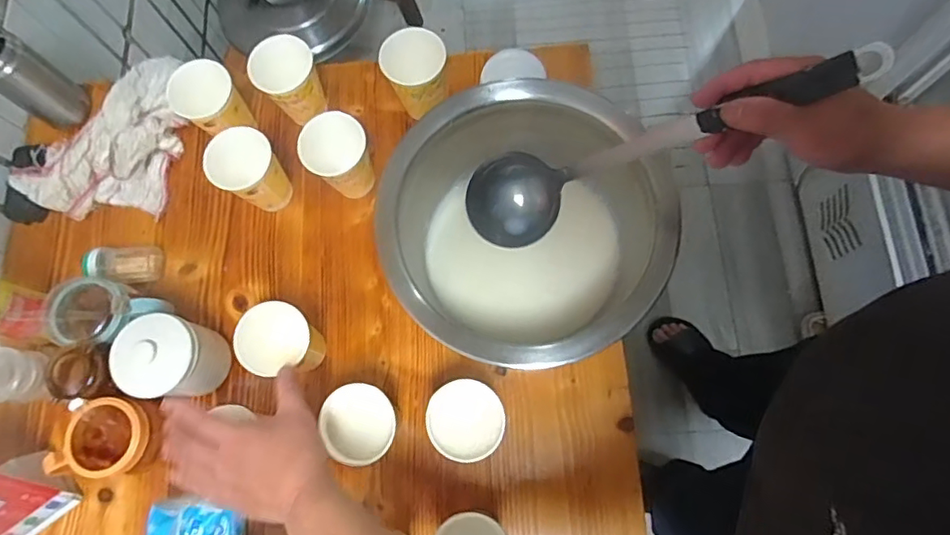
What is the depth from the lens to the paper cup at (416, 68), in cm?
71.3
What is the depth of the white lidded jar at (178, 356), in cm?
63.1
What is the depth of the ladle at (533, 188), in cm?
47.1
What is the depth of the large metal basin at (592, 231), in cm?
61.6
